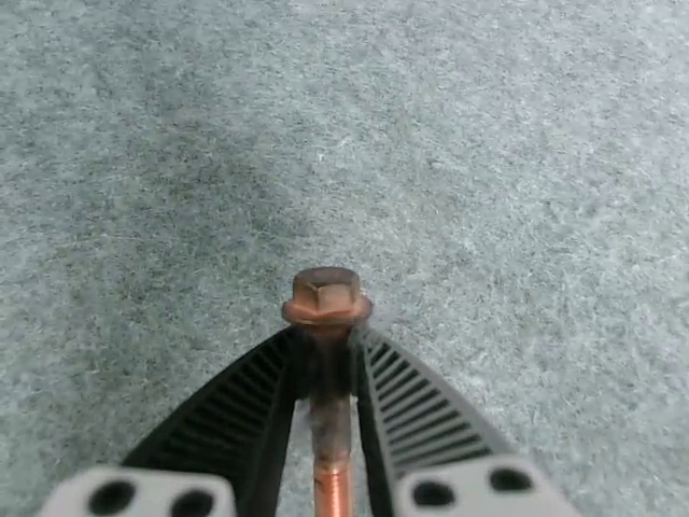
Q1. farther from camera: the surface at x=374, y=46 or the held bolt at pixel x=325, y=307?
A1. The surface at x=374, y=46.

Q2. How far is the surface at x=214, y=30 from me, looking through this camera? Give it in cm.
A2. 27.0cm, roughly.

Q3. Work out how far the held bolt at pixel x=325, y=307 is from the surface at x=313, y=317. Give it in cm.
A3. Around 0.4cm.

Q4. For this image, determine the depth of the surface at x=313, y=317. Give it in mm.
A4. Approximately 119mm.

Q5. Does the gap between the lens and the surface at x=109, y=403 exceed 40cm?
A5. no

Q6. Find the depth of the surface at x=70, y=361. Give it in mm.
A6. It's 204mm away.

